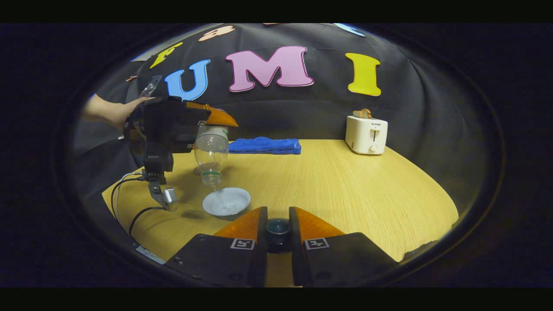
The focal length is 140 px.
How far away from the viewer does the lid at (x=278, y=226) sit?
107 mm
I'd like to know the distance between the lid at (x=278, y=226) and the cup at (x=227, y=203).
183 mm
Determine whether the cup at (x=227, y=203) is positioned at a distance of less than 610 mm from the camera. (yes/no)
yes
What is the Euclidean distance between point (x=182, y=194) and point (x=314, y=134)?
649 mm
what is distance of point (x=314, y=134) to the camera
693 mm
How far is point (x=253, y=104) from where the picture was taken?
613 mm
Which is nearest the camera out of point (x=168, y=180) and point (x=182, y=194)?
point (x=182, y=194)
